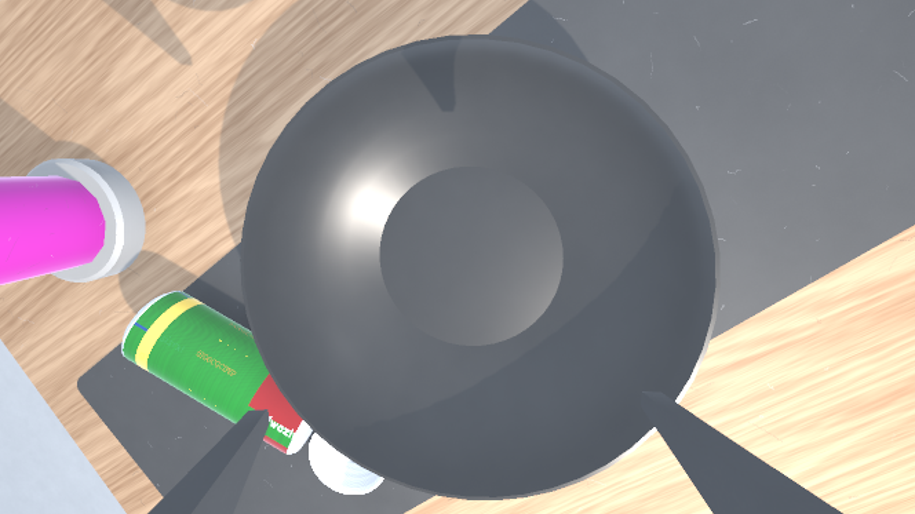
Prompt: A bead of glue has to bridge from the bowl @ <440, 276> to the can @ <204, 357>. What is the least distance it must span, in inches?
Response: 0.5 inches

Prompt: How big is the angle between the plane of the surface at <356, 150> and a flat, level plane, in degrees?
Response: 42°

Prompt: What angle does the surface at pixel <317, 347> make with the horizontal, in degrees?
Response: 54°

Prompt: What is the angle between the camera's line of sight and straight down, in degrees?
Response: 13°

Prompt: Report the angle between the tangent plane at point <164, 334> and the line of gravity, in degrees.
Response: 56°

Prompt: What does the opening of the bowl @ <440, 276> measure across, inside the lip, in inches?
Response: 9.2 inches

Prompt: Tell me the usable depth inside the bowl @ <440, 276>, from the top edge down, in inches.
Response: 2.6 inches

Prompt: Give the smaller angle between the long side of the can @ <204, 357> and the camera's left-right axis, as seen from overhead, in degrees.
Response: 28°

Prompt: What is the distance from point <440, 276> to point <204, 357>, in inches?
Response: 6.2 inches

